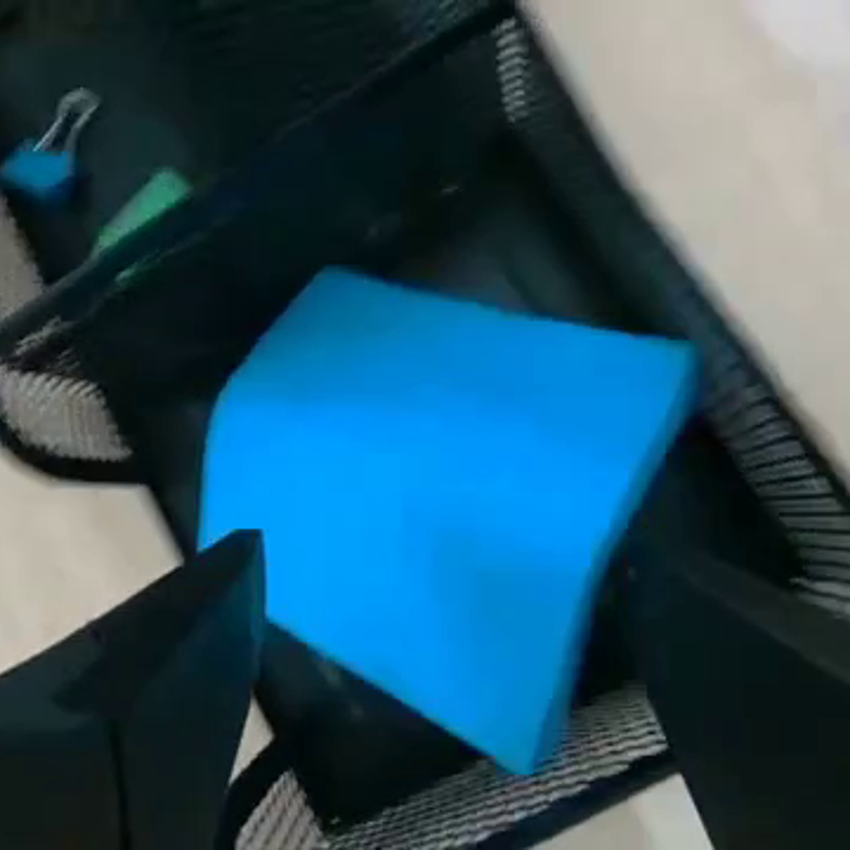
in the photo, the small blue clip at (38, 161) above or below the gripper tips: above
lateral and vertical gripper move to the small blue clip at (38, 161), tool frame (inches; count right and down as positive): [-3, -2]
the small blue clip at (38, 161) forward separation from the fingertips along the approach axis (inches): 4
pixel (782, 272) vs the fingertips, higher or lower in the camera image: higher
